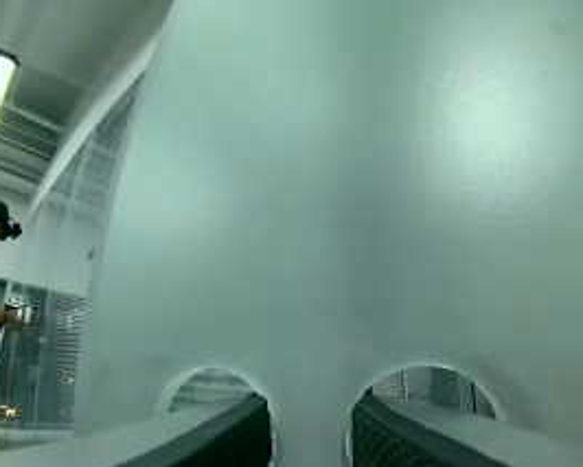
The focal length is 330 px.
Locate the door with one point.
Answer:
[544,108]

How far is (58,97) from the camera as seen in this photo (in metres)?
2.99

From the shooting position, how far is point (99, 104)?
1978mm

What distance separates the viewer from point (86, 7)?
2.17 m

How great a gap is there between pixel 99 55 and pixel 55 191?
1.41 meters

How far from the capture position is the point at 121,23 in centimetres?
234.0

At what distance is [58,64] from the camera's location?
2635mm

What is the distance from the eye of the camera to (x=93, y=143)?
1690 mm

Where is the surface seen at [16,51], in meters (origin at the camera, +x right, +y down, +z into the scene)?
(-2.617, -1.706, 2.394)

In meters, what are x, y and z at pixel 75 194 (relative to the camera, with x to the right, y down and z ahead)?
(-1.178, -0.213, 1.631)

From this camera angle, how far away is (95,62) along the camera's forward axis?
104.98 inches

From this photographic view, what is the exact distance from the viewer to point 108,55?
262.1 cm
